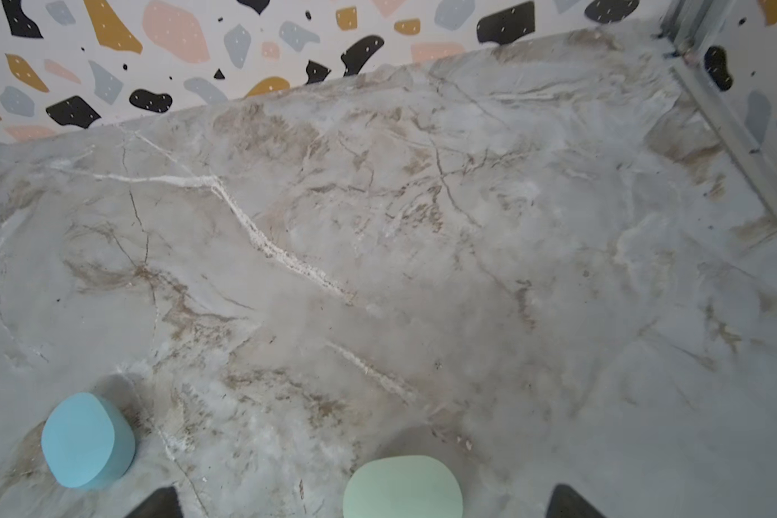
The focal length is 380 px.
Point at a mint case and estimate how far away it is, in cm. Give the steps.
Pixel: (402, 504)
Edge pixels: (343, 513), (463, 499)
Apparent size = √((463 - 343)² + (513 - 499)²) = 121 px
Real size ≈ 6.0 cm
Distance from the camera = focal length × real size / apparent size = 380 × 6.0 / 121 = 18.8 cm
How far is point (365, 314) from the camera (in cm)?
26.1
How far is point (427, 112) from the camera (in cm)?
34.6
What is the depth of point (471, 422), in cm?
21.8
